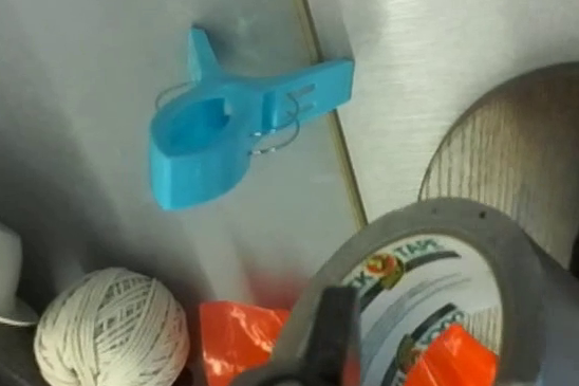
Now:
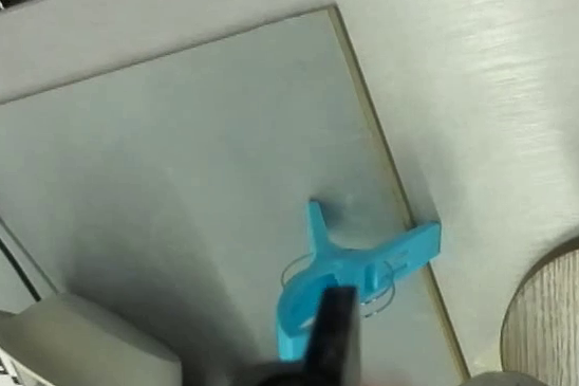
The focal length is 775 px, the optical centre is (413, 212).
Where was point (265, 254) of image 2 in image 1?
[132, 101]
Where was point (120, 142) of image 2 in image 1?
out of view
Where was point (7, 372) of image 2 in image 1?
out of view
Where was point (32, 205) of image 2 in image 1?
out of view
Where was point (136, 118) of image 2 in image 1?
out of view
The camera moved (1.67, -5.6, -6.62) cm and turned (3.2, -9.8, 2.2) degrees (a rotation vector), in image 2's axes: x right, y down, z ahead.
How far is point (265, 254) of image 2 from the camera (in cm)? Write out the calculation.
In image 1: (132, 101)
Lens distortion: small
With the camera's turn undone = (132, 101) rotated by (-3.2, 9.8, -2.2) degrees = (273, 157)
Parallax in y = 157 - 254 = -97 px
Pixels from centre = 157 - 212 = -55 px
Depth = (focal length * move down - pixels from centre * move ahead) / parallax = (775 * (-5.6) - (-55) * (-6.62)) / (-97) = (-4340 - 364.1) / (-97) = -4704.1 / (-97) = 48.5 cm
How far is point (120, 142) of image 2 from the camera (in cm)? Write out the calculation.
In image 1: out of view, so can't triangulate
Estimated depth ≈ 48.5 cm
